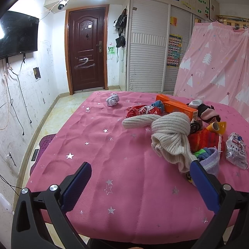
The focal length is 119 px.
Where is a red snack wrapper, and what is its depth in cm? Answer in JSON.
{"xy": [143, 111], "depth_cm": 24.7}
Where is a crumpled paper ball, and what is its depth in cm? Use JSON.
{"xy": [112, 99], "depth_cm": 30.0}
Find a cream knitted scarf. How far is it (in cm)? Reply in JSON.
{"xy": [169, 133], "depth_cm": 15.8}
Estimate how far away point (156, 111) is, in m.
0.242
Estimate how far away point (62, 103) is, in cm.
198.7
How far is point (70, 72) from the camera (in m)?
2.038
